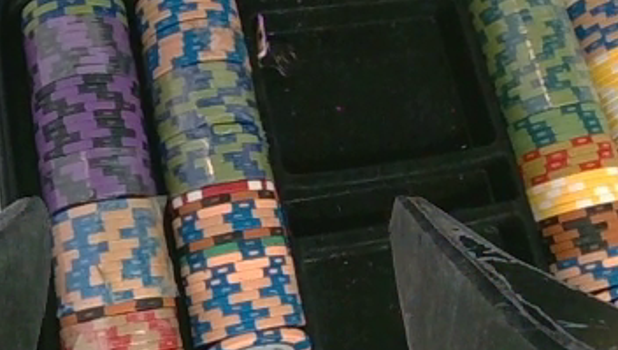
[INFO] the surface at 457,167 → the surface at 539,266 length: 5 cm.
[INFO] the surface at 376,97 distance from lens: 33 cm.
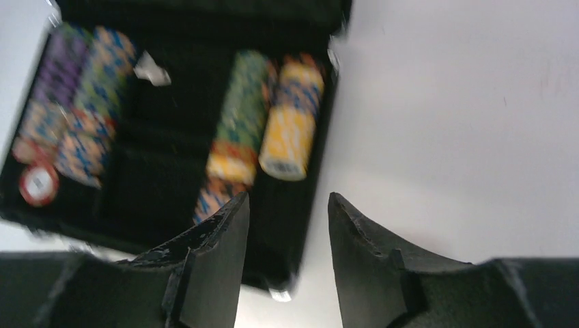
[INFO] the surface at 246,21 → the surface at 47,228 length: 26 cm.
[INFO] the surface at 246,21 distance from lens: 26 cm.
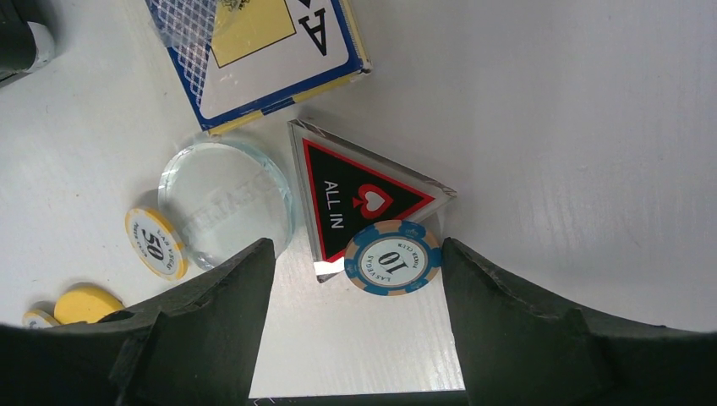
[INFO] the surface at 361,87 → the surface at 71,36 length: 13 cm.
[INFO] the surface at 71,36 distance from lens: 16 cm.
